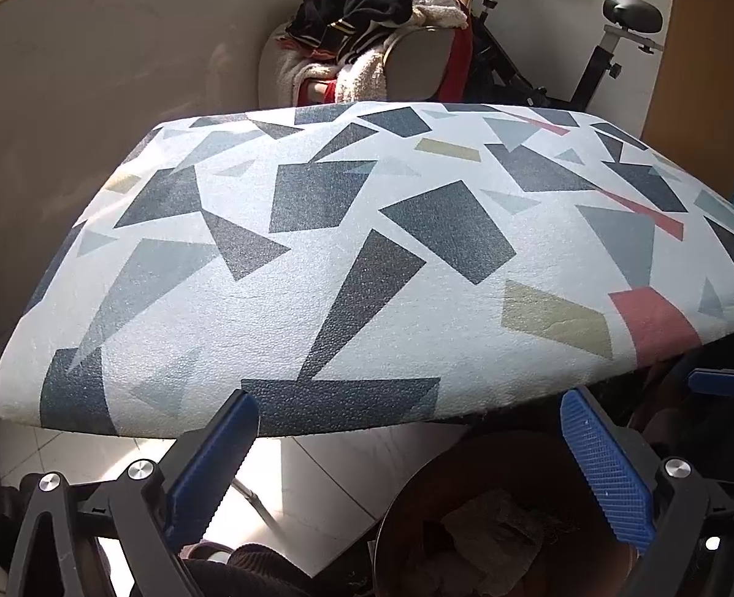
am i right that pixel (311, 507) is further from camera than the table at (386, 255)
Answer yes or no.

Yes.

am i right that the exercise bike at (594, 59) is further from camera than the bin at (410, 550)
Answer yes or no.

Yes.

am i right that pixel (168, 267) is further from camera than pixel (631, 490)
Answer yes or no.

Yes.

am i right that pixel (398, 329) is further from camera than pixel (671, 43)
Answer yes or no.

No.

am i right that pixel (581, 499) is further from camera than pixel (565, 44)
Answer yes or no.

No.

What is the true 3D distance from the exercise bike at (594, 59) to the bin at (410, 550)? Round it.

Somewhere around 131 cm.

